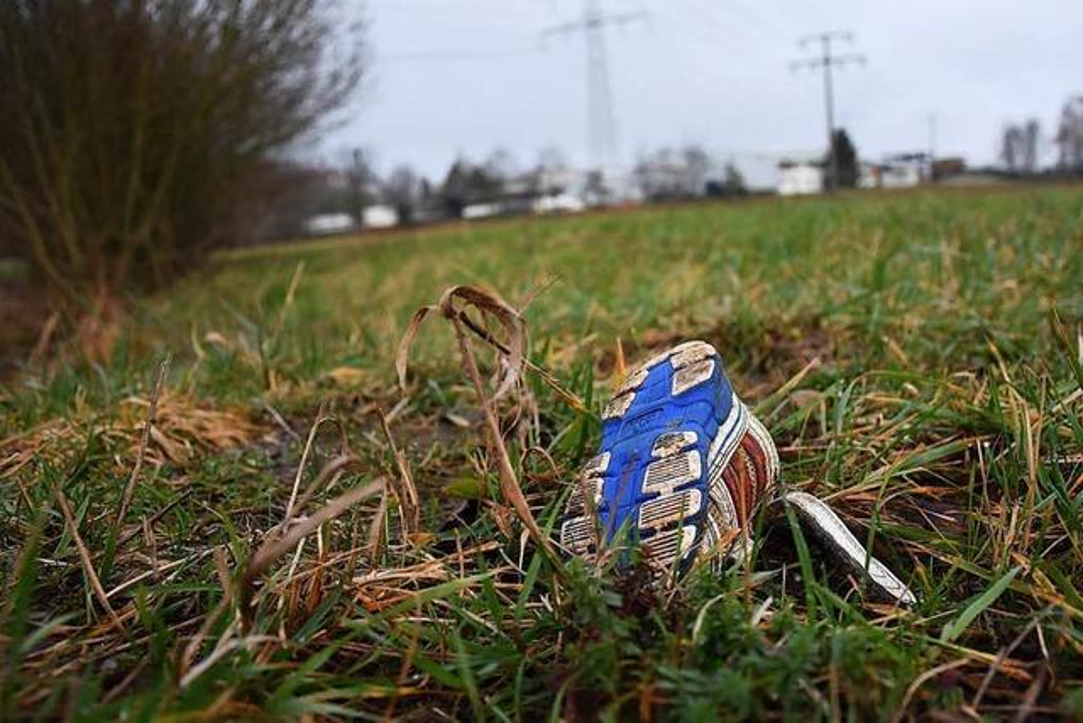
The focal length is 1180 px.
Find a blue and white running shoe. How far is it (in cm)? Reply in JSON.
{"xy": [692, 474], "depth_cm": 65.9}
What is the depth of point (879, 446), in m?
0.85
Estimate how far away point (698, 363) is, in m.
0.74
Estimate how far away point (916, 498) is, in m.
0.79
